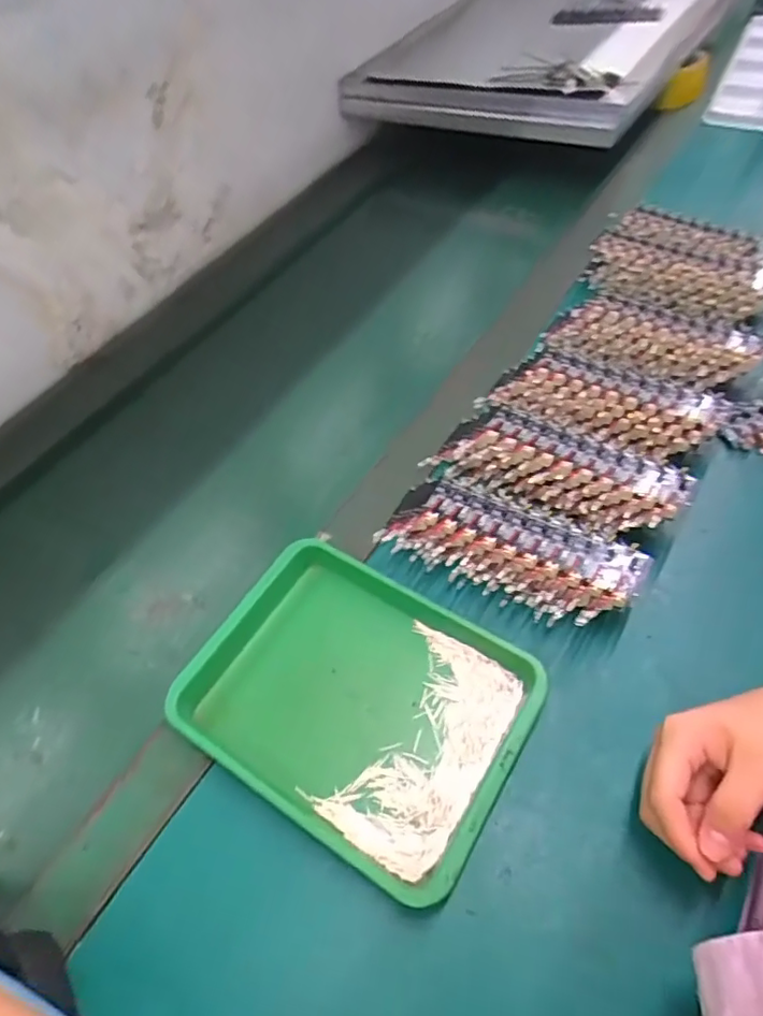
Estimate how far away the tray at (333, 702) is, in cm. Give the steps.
Edge pixels: (232, 611), (491, 810)
Actual size ≈ 22.3 cm
Apparent size = √((491 - 232)² + (810 - 611)²) = 327 px
Focal length ≈ 600 px
Distance = focal length · actual size / apparent size = 600 · 22.3 / 327 = 40.9 cm
